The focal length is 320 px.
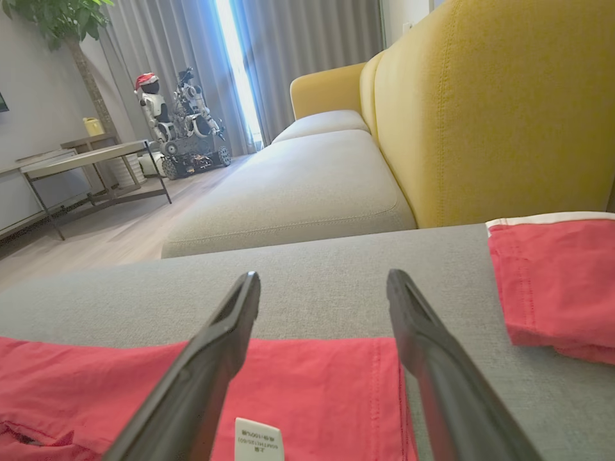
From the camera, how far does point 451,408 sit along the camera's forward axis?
2.34 inches

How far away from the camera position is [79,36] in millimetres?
2817

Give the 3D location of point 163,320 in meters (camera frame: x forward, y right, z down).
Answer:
(0.322, -0.148, 0.093)

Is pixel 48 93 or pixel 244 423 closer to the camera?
pixel 244 423

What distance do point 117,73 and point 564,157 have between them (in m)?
4.34

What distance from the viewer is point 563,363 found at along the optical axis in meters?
0.19

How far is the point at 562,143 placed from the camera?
1.543 feet

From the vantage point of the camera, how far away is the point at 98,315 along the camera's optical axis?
1.182ft

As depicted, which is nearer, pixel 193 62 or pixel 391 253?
pixel 391 253

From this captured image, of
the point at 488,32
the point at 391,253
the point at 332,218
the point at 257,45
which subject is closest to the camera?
the point at 391,253

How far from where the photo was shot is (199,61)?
3526 millimetres

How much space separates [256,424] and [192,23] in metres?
4.10

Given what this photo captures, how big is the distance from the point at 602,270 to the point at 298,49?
12.316 ft

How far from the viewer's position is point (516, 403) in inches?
6.87

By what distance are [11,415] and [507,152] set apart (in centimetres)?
63.9

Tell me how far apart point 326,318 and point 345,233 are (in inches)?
14.10

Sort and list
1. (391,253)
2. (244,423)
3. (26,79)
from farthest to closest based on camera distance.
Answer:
(26,79)
(391,253)
(244,423)

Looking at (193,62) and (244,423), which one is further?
(193,62)

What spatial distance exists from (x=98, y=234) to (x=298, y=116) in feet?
6.06

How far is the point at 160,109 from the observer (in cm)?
351.4

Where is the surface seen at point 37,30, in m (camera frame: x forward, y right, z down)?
(2.677, -2.225, -1.653)

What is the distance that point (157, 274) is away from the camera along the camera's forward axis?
0.44m

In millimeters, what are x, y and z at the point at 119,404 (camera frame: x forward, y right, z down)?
(217, -135, 125)
